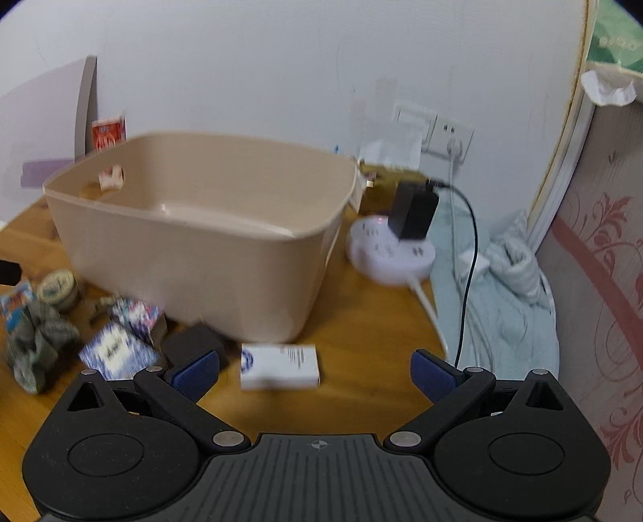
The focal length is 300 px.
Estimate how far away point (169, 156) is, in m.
0.35
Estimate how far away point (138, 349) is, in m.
0.20
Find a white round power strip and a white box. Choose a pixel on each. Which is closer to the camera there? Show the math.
White round power strip: at (387, 259), depth ~ 32.7 cm
White box: at (269, 367), depth ~ 21.8 cm
Comparison: 21.8 < 32.7
Closer to the camera: white box
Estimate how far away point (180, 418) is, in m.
0.06
